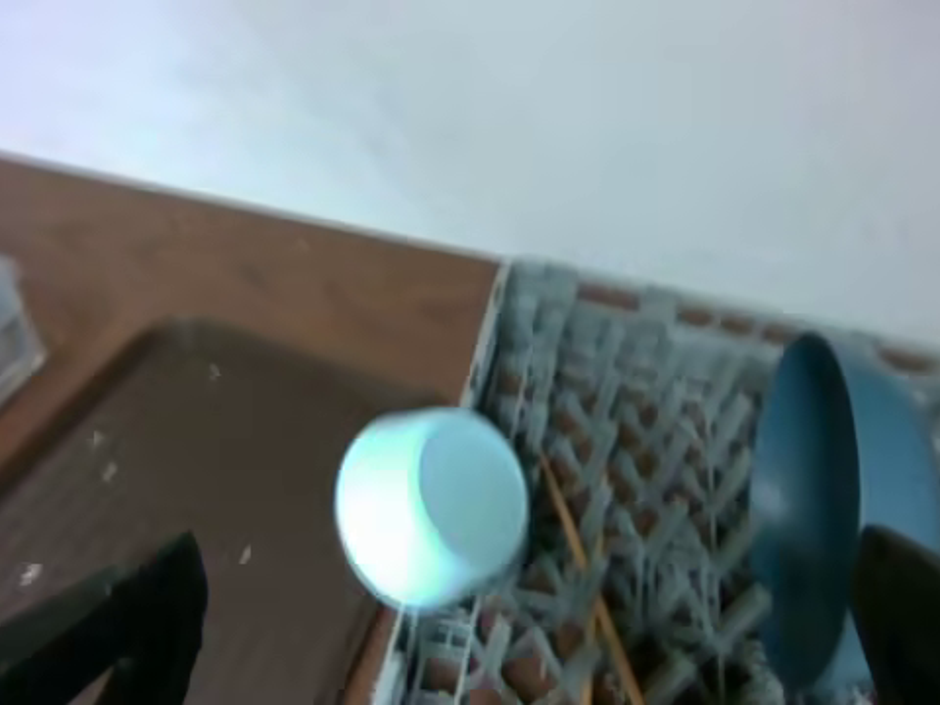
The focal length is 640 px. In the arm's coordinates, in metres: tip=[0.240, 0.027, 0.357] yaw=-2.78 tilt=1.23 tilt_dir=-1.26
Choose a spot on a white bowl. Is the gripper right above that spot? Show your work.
White bowl: at (429, 480)
Spot straight below the gripper: below the picture
Gap right in the picture ≈ -0.028 m
Gap up in the picture ≈ 0.150 m
Picture right, in the arm's axes = (cos(yaw), sin(yaw)) = (cos(-2.78), sin(-2.78)) = (-0.935, -0.354)
Picture up, in the arm's axes = (-sin(yaw), cos(yaw)) = (0.354, -0.935)
Move = gap right × picture right + gap up × picture up = -0.028 × (-0.935, -0.354) + 0.150 × (0.354, -0.935) = (0.079, -0.130) m
New position = tip + move = (0.240, 0.027) + (0.079, -0.130) = (0.319, -0.103) m
Length of the move = √(0.079² + (-0.130)²) = 0.152 m
Lined up (within 0.02 m)? 0.152 ≥ 0.02, so no
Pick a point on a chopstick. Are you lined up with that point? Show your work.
Chopstick: at (553, 480)
Spot straight below the gripper: below the picture
Gap right in the picture ≈ 0.061 m
Gap up in the picture ≈ 0.247 m
Picture right, in the arm's axes = (cos(yaw), sin(yaw)) = (cos(-2.78), sin(-2.78)) = (-0.935, -0.354)
Picture up, in the arm's axes = (-sin(yaw), cos(yaw)) = (0.354, -0.935)
Move = gap right × picture right + gap up × picture up = 0.061 × (-0.935, -0.354) + 0.247 × (0.354, -0.935) = (0.030, -0.253) m
New position = tip + move = (0.240, 0.027) + (0.030, -0.253) = (0.270, -0.226) m
Length of the move = √(0.030² + (-0.253)²) = 0.255 m
Lined up (within 0.02 m)? 0.255 ≥ 0.02, so no
